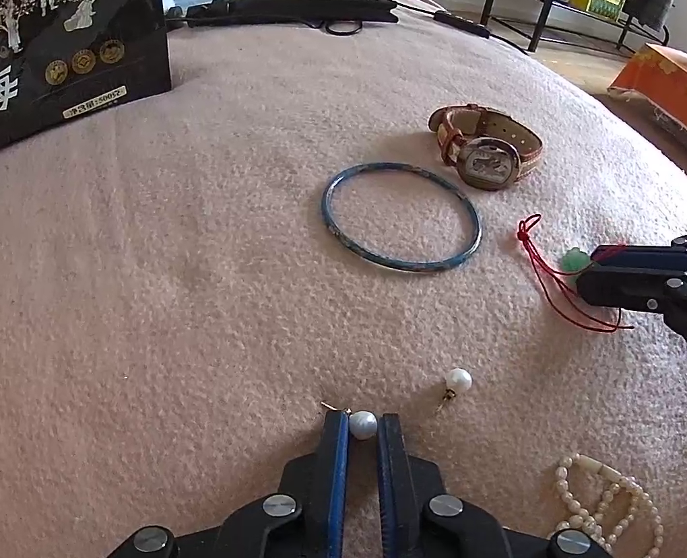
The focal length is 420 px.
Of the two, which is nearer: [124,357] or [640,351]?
[124,357]

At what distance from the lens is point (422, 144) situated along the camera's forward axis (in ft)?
0.720

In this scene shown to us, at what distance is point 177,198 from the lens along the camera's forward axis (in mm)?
176

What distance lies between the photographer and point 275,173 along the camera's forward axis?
191 mm

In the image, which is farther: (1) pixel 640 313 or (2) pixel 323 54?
(2) pixel 323 54

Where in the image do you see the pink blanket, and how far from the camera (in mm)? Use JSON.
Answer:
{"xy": [155, 313], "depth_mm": 138}

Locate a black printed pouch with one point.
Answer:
(14, 64)

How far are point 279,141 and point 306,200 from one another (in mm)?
50

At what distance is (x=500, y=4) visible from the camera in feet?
5.589

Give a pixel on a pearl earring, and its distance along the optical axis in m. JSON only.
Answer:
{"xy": [362, 425], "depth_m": 0.115}

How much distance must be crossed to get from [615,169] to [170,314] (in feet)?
0.956

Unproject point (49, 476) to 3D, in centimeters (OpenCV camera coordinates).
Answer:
(-9.4, 5.9, 9.6)

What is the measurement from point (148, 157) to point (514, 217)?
0.618ft

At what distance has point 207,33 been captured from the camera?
1.089 ft

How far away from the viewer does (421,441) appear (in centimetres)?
11.8

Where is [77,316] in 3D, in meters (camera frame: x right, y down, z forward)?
(-0.101, 0.012, 0.134)

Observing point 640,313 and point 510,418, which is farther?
point 640,313

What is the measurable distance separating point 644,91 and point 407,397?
165.8 centimetres

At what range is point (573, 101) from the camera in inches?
12.18

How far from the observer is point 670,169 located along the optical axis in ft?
0.881
